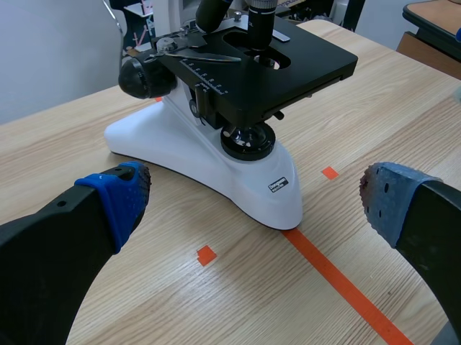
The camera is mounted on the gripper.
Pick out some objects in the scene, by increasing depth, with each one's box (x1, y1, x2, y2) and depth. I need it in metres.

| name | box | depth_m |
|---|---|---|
| white and black microscope | [104, 0, 357, 230] | 0.224 |
| orange tape | [282, 229, 412, 345] | 0.281 |
| orange tape | [197, 245, 217, 267] | 0.323 |
| orange tape | [322, 167, 339, 180] | 0.408 |

